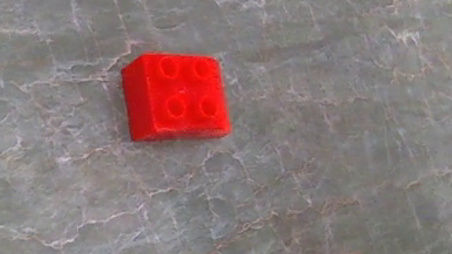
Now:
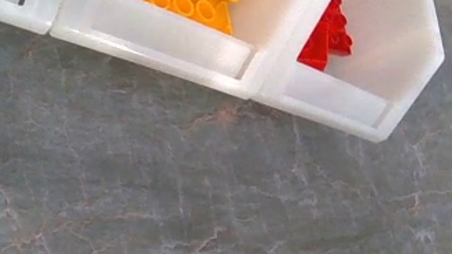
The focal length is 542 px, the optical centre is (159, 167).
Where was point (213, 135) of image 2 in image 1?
out of view
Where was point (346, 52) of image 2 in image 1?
out of view
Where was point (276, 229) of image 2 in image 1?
[213, 39]
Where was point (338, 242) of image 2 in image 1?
[298, 50]
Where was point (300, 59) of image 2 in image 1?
out of view
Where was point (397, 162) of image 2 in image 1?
out of view
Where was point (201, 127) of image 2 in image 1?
out of view
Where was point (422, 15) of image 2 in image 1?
out of view
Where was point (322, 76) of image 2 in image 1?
out of view
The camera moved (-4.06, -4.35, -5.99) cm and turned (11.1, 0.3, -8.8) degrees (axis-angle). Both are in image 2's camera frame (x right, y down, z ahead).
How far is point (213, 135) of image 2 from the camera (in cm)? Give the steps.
Same point in image 1: out of view, so can't triangulate
Depth by eye ≈ 31.6 cm
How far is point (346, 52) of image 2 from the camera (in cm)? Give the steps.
Same point in image 1: out of view, so can't triangulate
Depth by eye ≈ 38.4 cm
